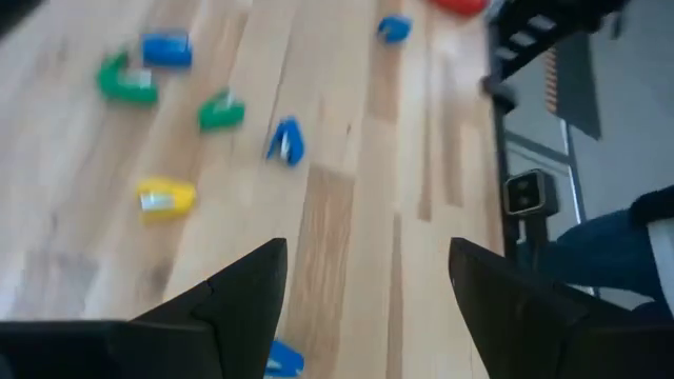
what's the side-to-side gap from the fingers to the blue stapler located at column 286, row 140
left by 5.6 centimeters
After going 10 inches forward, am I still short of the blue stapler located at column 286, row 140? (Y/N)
N
